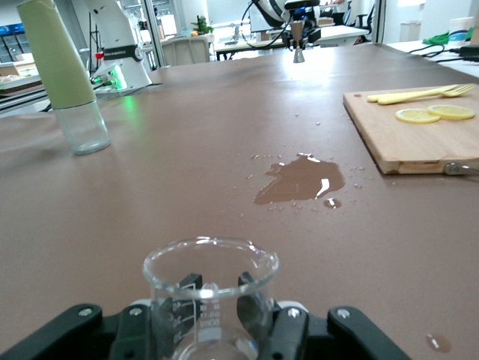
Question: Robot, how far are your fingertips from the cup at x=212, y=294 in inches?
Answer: The gap is 2.5 inches.

